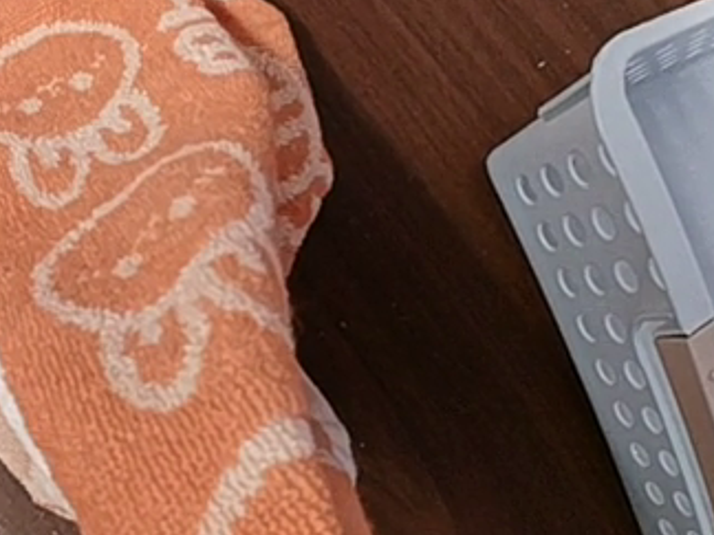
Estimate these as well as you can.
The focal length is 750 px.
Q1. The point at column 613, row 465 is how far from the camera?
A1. The depth is 23.9cm.

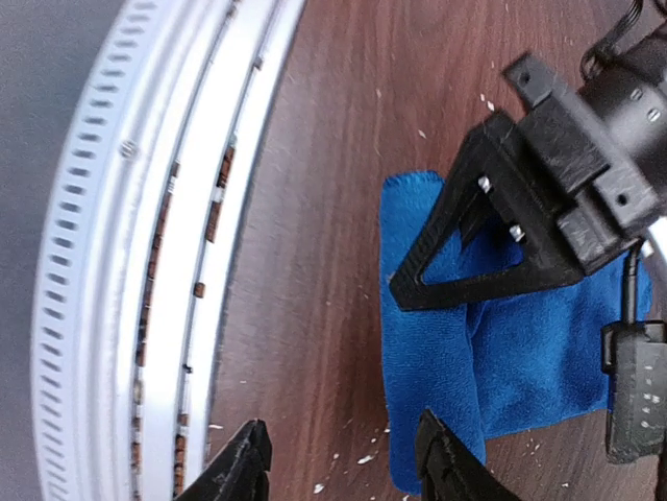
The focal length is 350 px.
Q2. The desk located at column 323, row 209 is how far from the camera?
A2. The depth is 18.1cm.

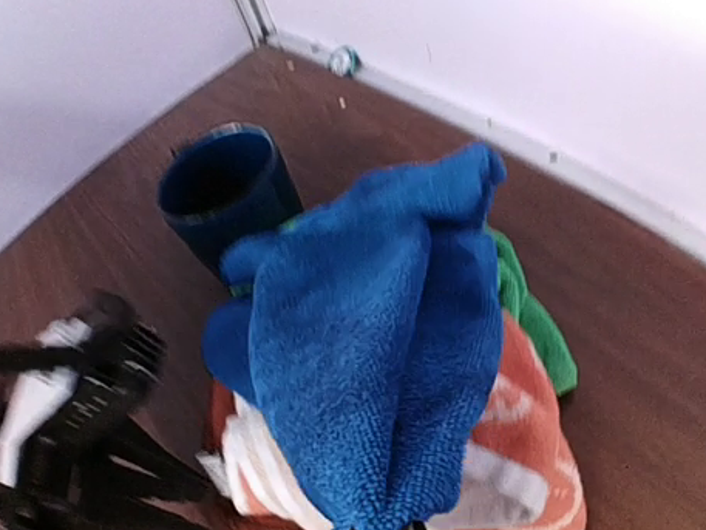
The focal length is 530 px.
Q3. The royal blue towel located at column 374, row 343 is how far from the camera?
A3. The depth is 15.5cm.

